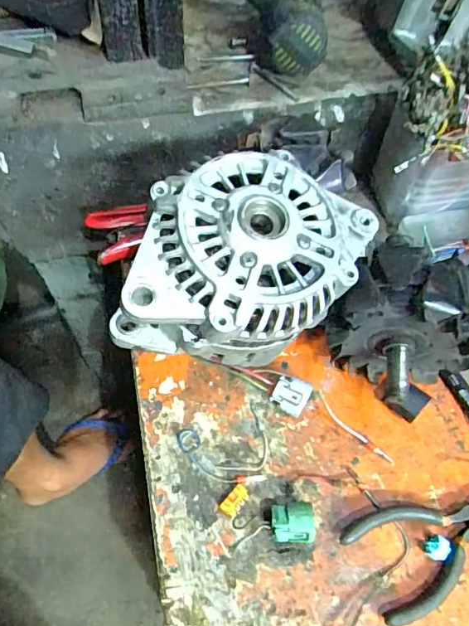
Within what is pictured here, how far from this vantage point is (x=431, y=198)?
0.47 m

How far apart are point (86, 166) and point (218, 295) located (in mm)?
249

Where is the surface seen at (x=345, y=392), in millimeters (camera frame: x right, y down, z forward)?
(89, 68, 405)

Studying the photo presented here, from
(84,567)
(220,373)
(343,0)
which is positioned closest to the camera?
(220,373)

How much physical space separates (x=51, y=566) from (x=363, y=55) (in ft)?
2.69

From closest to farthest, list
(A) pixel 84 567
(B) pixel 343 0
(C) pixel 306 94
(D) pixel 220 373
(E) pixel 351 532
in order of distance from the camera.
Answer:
(E) pixel 351 532, (D) pixel 220 373, (C) pixel 306 94, (B) pixel 343 0, (A) pixel 84 567

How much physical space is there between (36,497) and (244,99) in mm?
633

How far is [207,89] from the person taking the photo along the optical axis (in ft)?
1.58

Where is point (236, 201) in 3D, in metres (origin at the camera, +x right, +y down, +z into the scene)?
(-0.001, -0.070, 0.319)

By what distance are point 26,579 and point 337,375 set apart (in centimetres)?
63.9

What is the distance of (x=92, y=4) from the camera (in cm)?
41.2

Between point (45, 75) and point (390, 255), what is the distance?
0.34m

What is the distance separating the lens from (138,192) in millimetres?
499

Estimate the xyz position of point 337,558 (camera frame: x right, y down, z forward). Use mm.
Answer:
(70, 173, 334)

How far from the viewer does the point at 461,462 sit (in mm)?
379

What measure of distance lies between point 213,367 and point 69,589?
1.818ft

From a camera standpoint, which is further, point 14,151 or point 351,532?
point 14,151

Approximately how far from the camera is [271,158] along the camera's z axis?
13.54 inches

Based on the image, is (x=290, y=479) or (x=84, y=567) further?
(x=84, y=567)

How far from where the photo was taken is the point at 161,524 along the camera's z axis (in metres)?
0.34

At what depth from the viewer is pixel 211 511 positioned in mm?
344

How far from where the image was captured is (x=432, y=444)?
385mm
